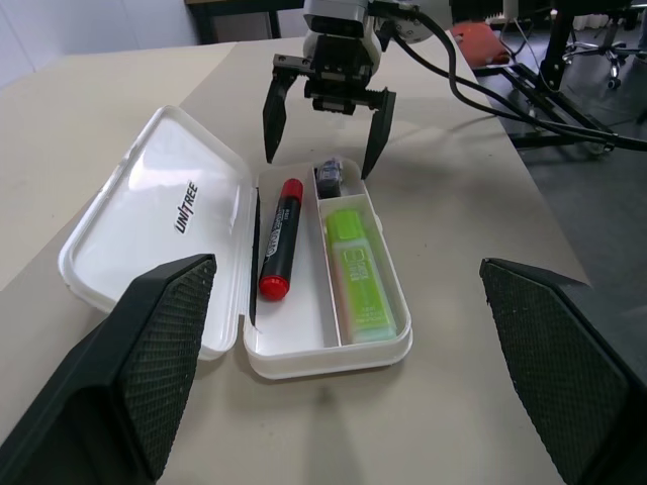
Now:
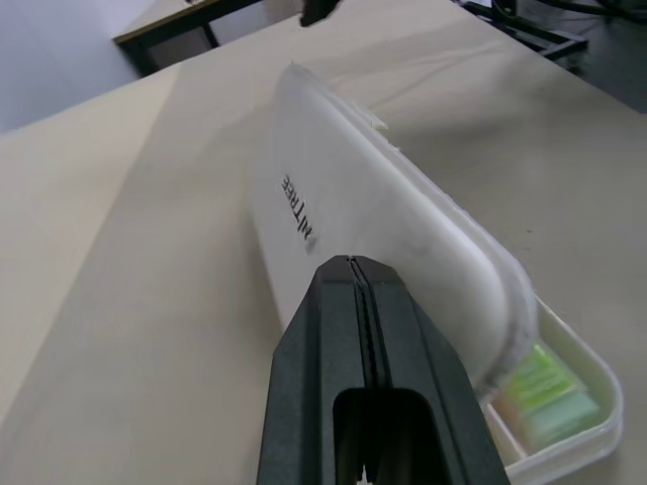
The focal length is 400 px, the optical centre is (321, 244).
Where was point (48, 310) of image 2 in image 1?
[79, 206]
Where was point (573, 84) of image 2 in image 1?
[514, 157]
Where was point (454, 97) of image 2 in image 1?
[429, 140]
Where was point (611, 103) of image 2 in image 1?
[528, 178]
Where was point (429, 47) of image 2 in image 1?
[432, 96]
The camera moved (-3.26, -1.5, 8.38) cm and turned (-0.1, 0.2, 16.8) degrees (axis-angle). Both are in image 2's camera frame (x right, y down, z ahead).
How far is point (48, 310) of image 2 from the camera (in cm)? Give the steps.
In image 1: (79, 206)
Lens distortion: small
With the camera's turn undone = (79, 206) rotated by (0.1, -0.2, -16.8) degrees = (76, 277)
Parallax in y = 277 - 310 = -33 px
Pixels from centre = 277 - 244 = 33 px
Depth = (focal length * move down - pixels from centre * move ahead) / parallax = (400 * (-1.5) - 33 * 8.38) / (-33) = (-600 - 276.54) / (-33) = -876.54 / (-33) = 26.6 cm
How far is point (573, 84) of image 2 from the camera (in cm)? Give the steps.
In image 1: (514, 157)
Lens distortion: small
With the camera's turn undone = (514, 157) rotated by (0.1, -0.2, -16.8) degrees = (479, 105)
Parallax in x = 479 - 573 = -94 px
Pixels from centre = 479 - 321 = 158 px
Depth = (focal length * move right - pixels from centre * move ahead) / parallax = (400 * (-3.26) - 158 * 8.38) / (-94) = (-1304 - 1324.04) / (-94) = -2628.04 / (-94) = 28.0 cm
